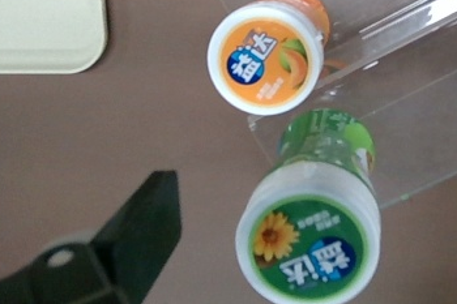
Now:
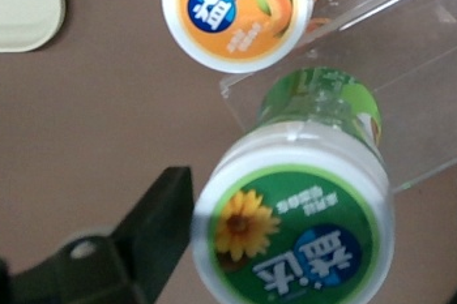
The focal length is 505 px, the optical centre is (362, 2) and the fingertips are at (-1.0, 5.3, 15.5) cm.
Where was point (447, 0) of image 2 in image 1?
[429, 50]
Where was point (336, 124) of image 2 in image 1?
[339, 163]
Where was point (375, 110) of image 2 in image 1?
[370, 143]
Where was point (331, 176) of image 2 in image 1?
[335, 203]
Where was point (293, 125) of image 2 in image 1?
[308, 166]
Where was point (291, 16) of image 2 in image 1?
[307, 73]
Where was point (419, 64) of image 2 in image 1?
[406, 94]
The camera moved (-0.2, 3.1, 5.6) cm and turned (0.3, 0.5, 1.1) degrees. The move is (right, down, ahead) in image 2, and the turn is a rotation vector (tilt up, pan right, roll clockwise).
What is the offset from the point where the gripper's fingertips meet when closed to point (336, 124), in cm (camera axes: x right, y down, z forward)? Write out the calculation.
Match in image 1: (339, 163)
Lens distortion: small
Corrected for the turn = (339, 163) rotated by (-0.3, -0.5, -1.1) degrees = (338, 166)
Disparity in y = 166 - 124 = 42 px
Pixels from centre = 166 - 2 = 164 px
Depth = (focal length * move down - pixels from centre * move ahead) / disparity = (505 * 3.1 - 164 * 5.6) / 42 = (1565.5 - 918.4) / 42 = 647.1 / 42 = 15.4 cm
Right of the camera = (x - centre x) * depth / focal length = (336 - 362) * 15.4 / 505 = -0.8 cm
Down from the camera = (y - centre y) * depth / focal length = (124 - 2) * 15.4 / 505 = 3.7 cm
From the fingertips = (right, down, depth) - fingertips = (-0.8, 3.7, 15.4) - (-1.0, 5.3, 15.5) = (0.2, -1.6, -0.1) cm
Between the fingers? maybe
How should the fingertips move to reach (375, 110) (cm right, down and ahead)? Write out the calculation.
Match in image 1: (370, 143)
Lens distortion: small
Corrected for the turn = (370, 143) rotated by (-0.3, -0.5, -1.1) degrees = (368, 146)
Disparity in y = 146 - 110 = 36 px
Pixels from centre = 146 - 2 = 144 px
Depth = (focal length * move down - pixels from centre * move ahead) / disparity = (505 * 3.1 - 144 * 5.6) / 36 = (1565.5 - 806.4) / 36 = 759.1 / 36 = 21.1 cm
Right of the camera = (x - centre x) * depth / focal length = (375 - 362) * 21.1 / 505 = 0.5 cm
Down from the camera = (y - centre y) * depth / focal length = (110 - 2) * 21.1 / 505 = 4.5 cm
From the fingertips = (right, down, depth) - fingertips = (0.5, 4.5, 21.1) - (-1.0, 5.3, 15.5) = (1.5, -0.8, 5.6) cm
Between the fingers? no
